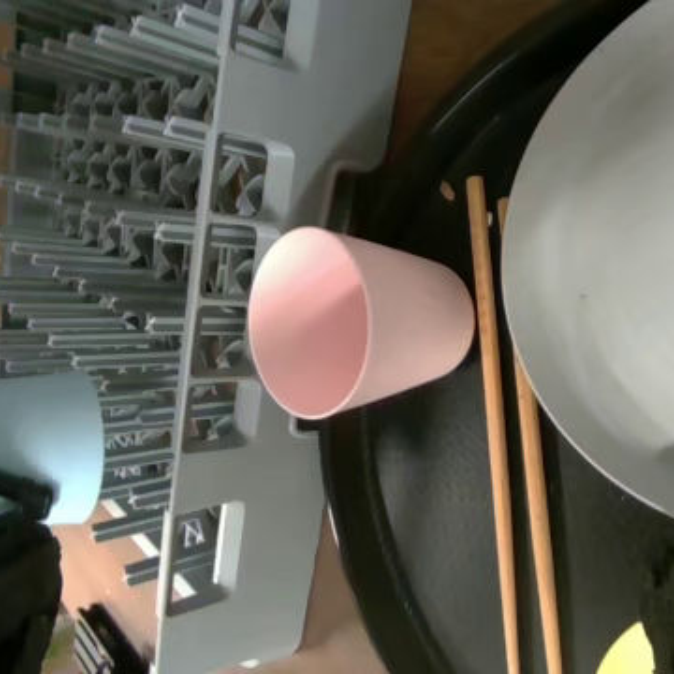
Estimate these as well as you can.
the pink cup from gripper fingertips - 19.3 cm
